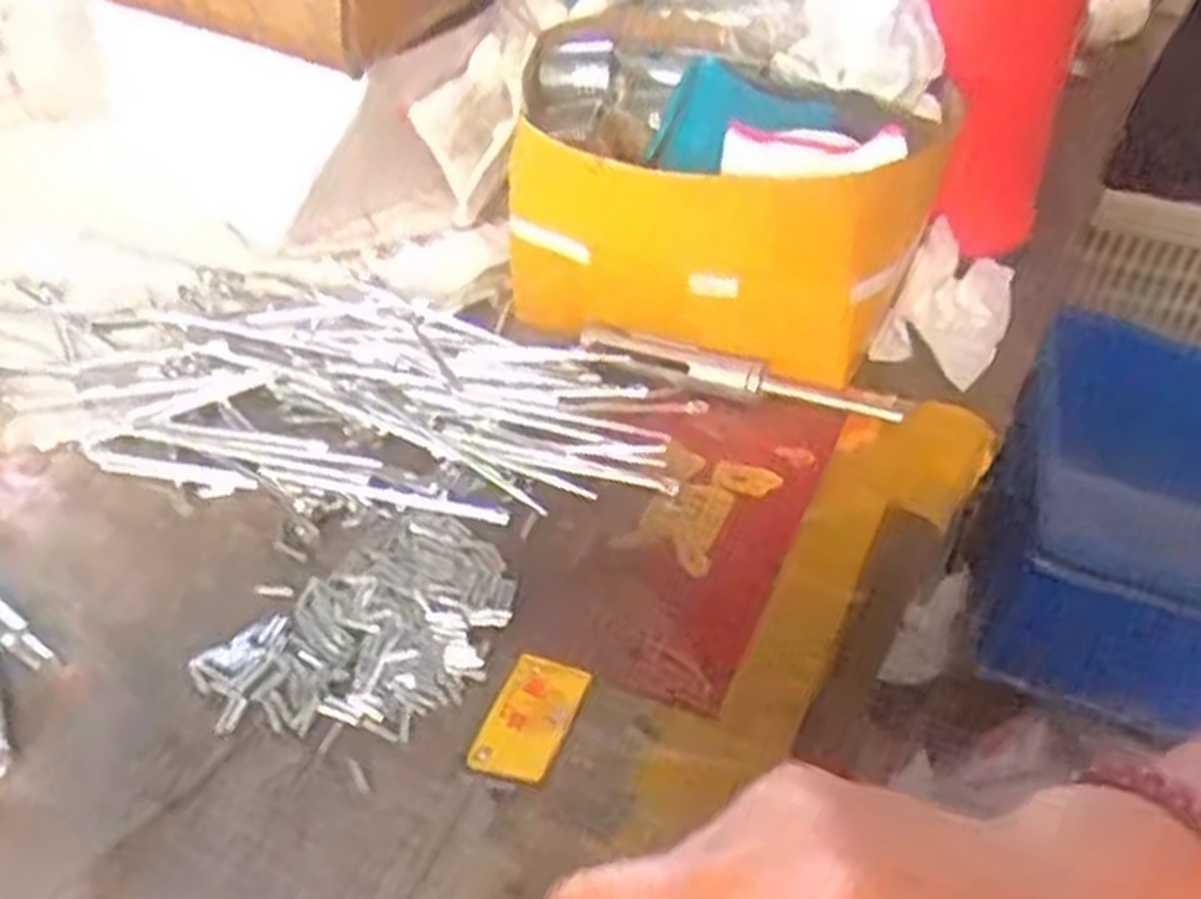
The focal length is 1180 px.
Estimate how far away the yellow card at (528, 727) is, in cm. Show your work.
Endpoints: (558, 662), (499, 779)
Physical size ≈ 4.0 cm
Apparent size = √((558 − 499)² + (779 − 662)²) = 131 px
Distance = focal length × physical size ÷ apparent size = 1180 × 4.0 ÷ 131 = 36.0 cm
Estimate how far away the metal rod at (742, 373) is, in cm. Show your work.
Endpoints: (580, 342), (904, 418)
Physical size ≈ 13.6 cm
Apparent size = √((904 − 580)² + (418 − 342)²) = 333 px
Distance = focal length × physical size ÷ apparent size = 1180 × 13.6 ÷ 333 = 48.2 cm
